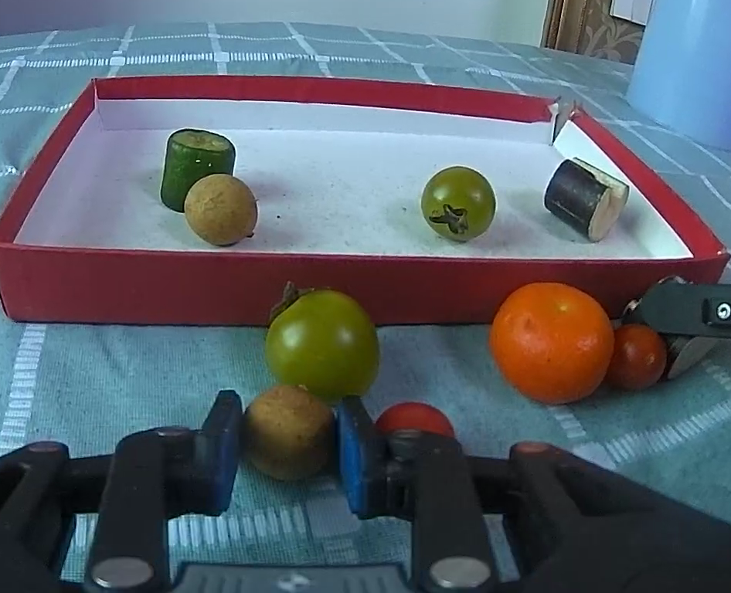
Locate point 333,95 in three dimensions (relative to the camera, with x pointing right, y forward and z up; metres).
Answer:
(-0.018, 0.335, 0.122)

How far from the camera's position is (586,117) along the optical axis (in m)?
0.358

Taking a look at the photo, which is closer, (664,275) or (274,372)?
(274,372)

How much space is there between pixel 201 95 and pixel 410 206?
0.471 ft

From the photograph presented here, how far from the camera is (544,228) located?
0.290 metres

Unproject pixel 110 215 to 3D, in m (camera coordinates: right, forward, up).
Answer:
(-0.114, 0.239, 0.036)

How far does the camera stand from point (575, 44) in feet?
3.204

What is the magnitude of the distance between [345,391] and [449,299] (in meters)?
0.064

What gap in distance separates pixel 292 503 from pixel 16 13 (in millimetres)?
1299

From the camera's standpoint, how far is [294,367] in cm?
15.4

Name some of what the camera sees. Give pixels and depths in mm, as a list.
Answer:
- brown longan (290, 432): 135 mm
- blue kettle (699, 35): 465 mm
- green tomato (457, 203): 247 mm
- red tray (185, 289): 182 mm

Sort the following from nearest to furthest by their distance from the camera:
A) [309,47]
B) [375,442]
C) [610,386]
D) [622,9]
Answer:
1. [375,442]
2. [610,386]
3. [309,47]
4. [622,9]

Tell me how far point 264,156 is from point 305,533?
21.9cm

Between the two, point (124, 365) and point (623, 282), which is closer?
point (124, 365)

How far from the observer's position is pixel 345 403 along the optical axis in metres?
0.137

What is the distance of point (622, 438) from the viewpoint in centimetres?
18.3

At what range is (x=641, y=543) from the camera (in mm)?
63

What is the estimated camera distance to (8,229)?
0.576ft
